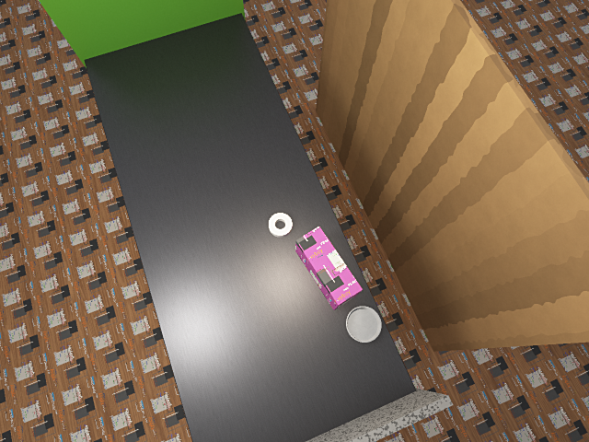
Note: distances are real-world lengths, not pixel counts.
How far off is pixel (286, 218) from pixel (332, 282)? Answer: roughly 0.249 m
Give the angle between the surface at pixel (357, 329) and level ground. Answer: roughly 0°
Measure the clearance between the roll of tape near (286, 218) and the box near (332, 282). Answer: roughly 0.052 m
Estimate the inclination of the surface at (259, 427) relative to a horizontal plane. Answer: roughly 0°
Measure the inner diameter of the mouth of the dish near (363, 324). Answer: roughly 0.088 m
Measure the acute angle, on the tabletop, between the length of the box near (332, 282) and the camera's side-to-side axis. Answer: roughly 58°
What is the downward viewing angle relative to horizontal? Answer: roughly 71°
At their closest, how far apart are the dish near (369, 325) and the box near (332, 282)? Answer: roughly 0.025 m
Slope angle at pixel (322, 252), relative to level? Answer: roughly 0°
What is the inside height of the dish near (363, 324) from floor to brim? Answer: roughly 0.017 m
